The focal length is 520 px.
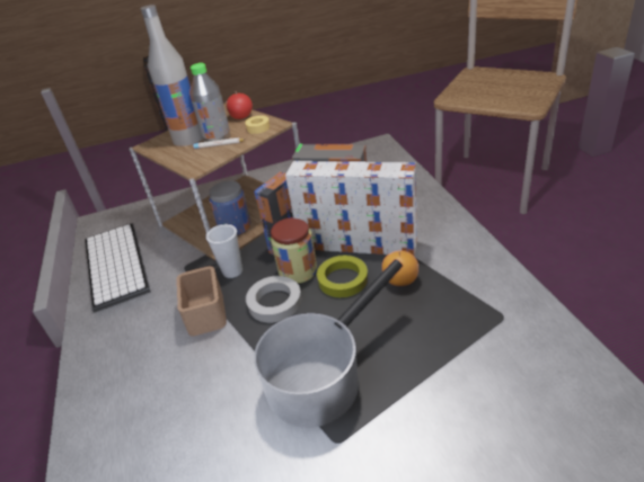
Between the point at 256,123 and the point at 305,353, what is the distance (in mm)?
580

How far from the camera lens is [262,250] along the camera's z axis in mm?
1252

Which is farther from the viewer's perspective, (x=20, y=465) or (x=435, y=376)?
(x=20, y=465)

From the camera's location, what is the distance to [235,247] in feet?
3.749

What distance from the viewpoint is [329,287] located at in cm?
108.6

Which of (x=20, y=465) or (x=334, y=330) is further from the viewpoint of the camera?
(x=20, y=465)

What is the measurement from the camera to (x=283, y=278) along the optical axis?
44.32 inches

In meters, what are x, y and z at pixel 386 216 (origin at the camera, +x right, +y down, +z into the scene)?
(0.137, -0.051, 1.118)

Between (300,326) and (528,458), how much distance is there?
419 millimetres

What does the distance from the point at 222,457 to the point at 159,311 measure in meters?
0.402

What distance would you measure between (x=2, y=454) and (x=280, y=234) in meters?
1.264

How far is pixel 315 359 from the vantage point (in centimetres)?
96.6

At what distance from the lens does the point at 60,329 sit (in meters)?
1.921

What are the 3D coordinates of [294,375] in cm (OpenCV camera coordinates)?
(-5.0, 24.4, 94.4)

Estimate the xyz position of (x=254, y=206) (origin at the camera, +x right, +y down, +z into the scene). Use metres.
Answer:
(-0.183, -0.092, 1.397)

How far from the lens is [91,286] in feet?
3.955

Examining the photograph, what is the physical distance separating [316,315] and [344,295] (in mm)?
169

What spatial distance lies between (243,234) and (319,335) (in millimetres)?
436

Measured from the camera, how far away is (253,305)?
1.071 metres

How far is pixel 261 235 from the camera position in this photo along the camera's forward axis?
4.265ft
